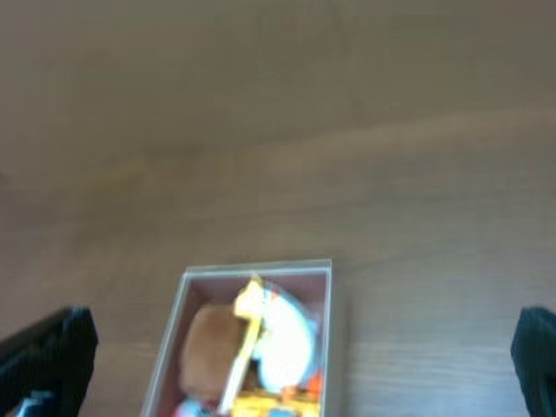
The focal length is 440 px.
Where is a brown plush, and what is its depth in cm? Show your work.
Position in the image: (215, 334)
Edge pixels: (186, 342), (233, 358)
Size in pixels = √((233 - 186)² + (358 - 342)²) = 50 px
True size ≈ 5.8 cm
Depth = focal length · true size / size in pixels = 440 · 5.8 / 50 = 51.0 cm
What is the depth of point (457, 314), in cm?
51.5
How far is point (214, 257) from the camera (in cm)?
67.7
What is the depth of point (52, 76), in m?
0.742
